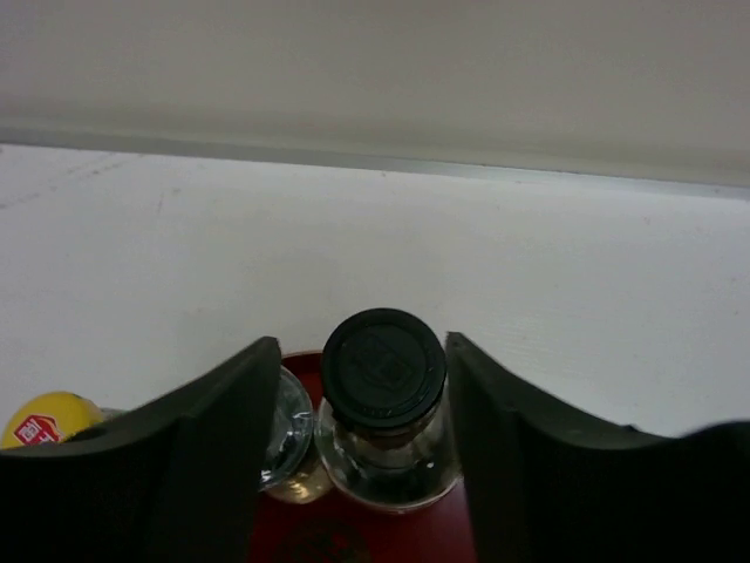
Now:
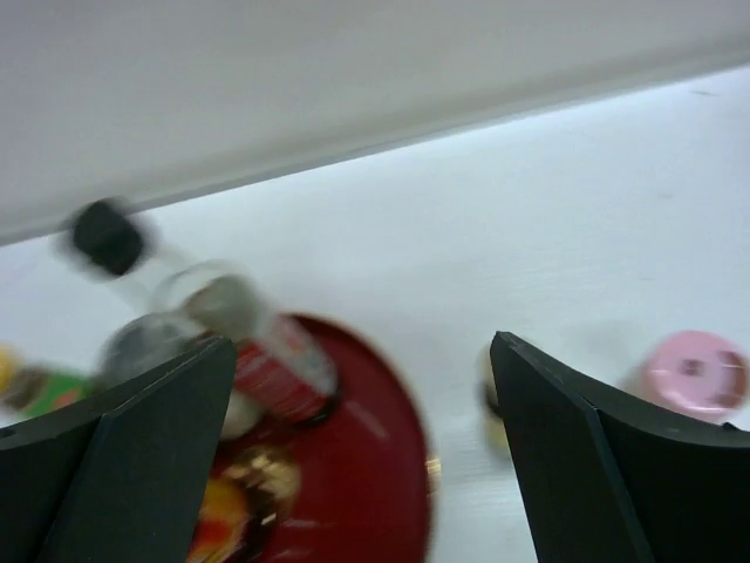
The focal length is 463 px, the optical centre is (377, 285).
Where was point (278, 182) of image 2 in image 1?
[391, 179]
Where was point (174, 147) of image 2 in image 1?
[278, 99]
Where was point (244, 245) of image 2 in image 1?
[340, 248]
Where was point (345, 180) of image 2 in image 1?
[475, 203]
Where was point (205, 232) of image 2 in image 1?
[292, 215]
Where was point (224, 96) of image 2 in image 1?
[370, 63]
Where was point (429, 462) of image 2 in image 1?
out of view
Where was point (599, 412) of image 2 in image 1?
on the gripper
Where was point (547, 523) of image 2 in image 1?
on the gripper
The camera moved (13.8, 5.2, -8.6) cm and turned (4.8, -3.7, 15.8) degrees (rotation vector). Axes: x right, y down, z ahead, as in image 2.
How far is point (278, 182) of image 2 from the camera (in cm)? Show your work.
Same point in image 1: (391, 179)
Lens distortion: small
Without the rotation = (391, 179) rotated by (-4.8, 3.7, -15.8) degrees = (396, 215)
Shift in x = 396 − 278 = 118 px
Pixels from centre = 396 − 377 = 19 px
Depth = (focal length × move right − pixels from centre × move ahead) ÷ shift = (463 × 13.8 − 19 × (-8.6)) ÷ 118 = (6389.4 − (-163.4)) ÷ 118 = 6552.8 ÷ 118 = 55.5 cm
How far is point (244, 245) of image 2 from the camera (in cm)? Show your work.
Same point in image 1: (340, 248)
Lens distortion: small
Without the rotation = (340, 248) rotated by (-4.8, 3.7, -15.8) degrees = (366, 294)
Shift in x = 366 − 244 = 122 px
Pixels from centre = 366 − 377 = -11 px
Depth = (focal length × move right − pixels from centre × move ahead) ÷ shift = (463 × 13.8 − (-11) × (-8.6)) ÷ 122 = (6389.4 − 94.6) ÷ 122 = 6294.8 ÷ 122 = 51.6 cm
